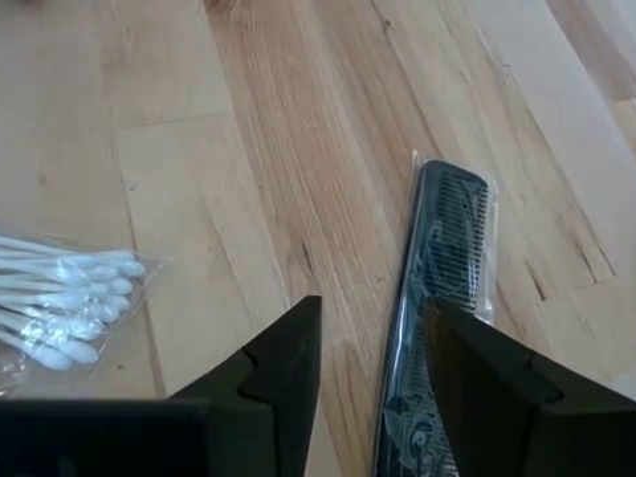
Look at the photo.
<question>Horizontal alignment with the black comb requires moving which way, left or right?</question>
<answer>right</answer>
<question>Project the fingertip-to-black comb vector onto the approach axis: how long is it? Give it in inches. Number only.</question>
<answer>2</answer>
